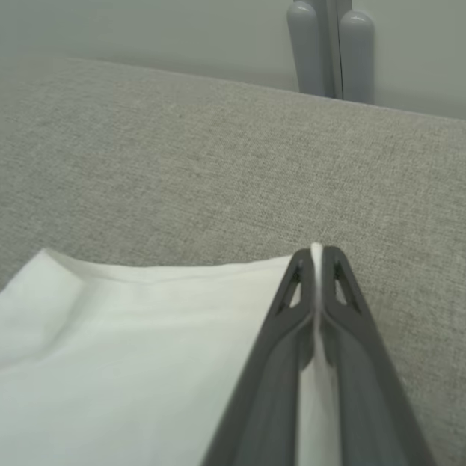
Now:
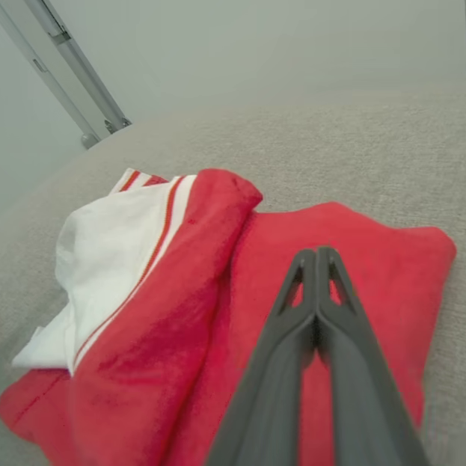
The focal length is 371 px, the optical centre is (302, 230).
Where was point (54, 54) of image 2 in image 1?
out of view
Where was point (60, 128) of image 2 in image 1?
out of view
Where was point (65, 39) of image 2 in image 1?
out of view
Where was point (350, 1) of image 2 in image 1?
out of view
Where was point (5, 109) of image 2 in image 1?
out of view
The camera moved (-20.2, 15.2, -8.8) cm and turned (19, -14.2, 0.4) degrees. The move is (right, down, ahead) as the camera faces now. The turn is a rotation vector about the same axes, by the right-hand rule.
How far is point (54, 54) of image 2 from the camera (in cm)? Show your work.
Same point in image 1: out of view, so can't triangulate
Depth by eye ≈ 100.5 cm
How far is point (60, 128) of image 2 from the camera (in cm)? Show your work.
Same point in image 1: out of view, so can't triangulate
Depth by eye ≈ 105.0 cm
